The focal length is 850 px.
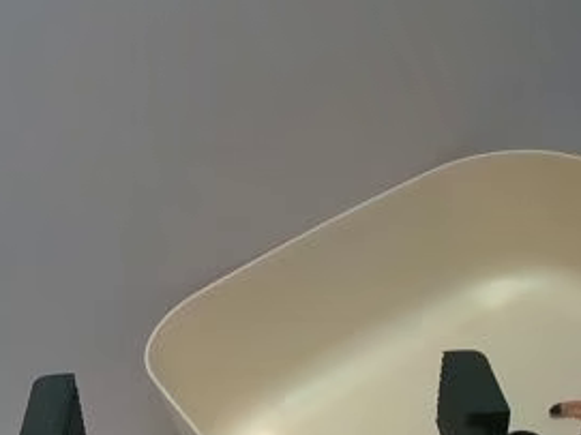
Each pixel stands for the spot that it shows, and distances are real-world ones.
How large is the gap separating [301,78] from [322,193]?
0.062 m

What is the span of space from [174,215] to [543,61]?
24.1 cm

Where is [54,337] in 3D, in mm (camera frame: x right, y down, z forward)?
(-107, 54, 376)

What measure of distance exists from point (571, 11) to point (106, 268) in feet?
1.002

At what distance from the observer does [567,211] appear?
0.454m

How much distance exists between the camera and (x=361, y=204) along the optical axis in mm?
445

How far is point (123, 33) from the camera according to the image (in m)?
0.359

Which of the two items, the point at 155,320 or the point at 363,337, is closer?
the point at 155,320

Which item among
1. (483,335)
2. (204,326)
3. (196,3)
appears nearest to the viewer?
(196,3)

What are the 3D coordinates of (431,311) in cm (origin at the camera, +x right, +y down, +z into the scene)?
(7.6, 5.1, 46.9)

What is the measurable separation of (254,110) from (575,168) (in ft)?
0.549

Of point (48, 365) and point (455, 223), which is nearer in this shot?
point (48, 365)

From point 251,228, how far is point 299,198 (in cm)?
3.0

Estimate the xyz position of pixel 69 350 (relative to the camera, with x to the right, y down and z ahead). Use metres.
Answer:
(-0.101, 0.061, 0.381)

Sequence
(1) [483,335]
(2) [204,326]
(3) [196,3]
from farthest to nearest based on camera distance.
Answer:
(1) [483,335], (2) [204,326], (3) [196,3]

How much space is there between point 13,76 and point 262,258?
0.150 m

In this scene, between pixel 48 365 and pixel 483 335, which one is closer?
pixel 48 365

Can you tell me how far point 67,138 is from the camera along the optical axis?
35.6cm

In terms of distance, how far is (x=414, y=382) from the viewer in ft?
1.406

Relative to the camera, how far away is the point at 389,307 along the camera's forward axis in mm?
459

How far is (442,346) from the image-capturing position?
0.450 meters

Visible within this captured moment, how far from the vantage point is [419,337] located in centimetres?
45.8

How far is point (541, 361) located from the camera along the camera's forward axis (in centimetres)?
42.2
